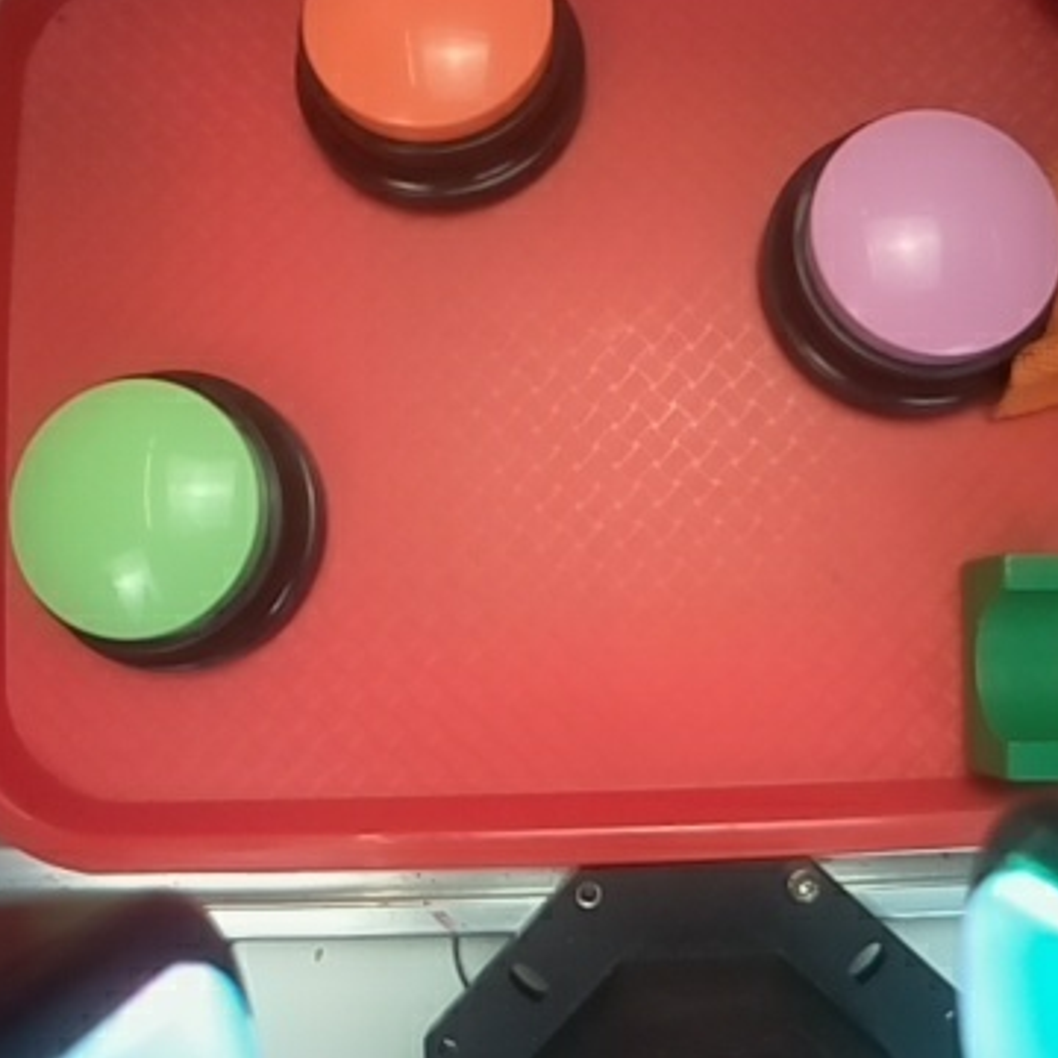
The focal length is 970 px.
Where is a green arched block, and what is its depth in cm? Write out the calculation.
Pixel: (1033, 662)
Edge pixels: (1034, 555), (1041, 779)
Size in the image = √((1041 - 1034)² + (779 - 555)²) = 224 px
Actual size ≈ 6.1 cm
Distance = focal length · actual size / size in the image = 970 · 6.1 / 224 = 26.4 cm
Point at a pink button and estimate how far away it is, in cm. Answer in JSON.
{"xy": [930, 236], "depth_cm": 25.5}
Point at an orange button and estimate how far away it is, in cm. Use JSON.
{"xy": [427, 22], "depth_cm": 25.8}
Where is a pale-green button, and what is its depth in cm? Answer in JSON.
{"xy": [142, 509], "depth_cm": 25.2}
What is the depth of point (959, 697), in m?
0.286
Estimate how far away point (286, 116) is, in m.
0.292
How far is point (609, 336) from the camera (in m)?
0.289
